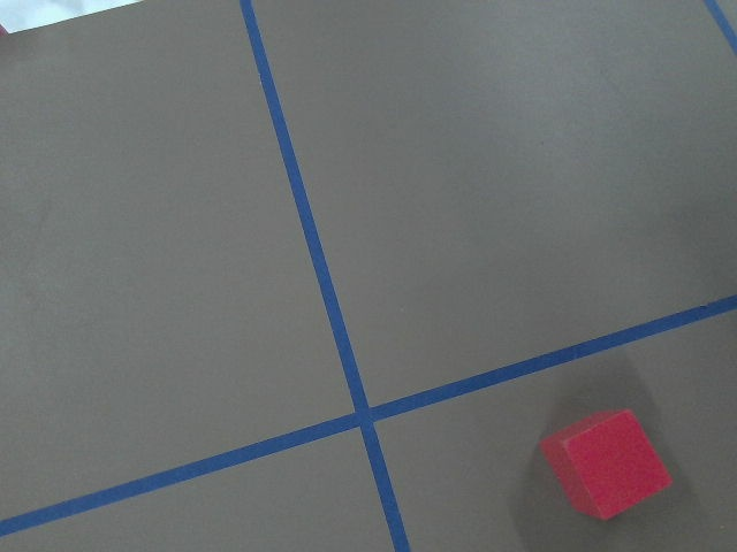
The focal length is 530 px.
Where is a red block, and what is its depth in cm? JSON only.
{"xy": [607, 466], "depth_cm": 32.5}
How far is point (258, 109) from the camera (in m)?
0.448
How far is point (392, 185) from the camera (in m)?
0.430
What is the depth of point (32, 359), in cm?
39.3
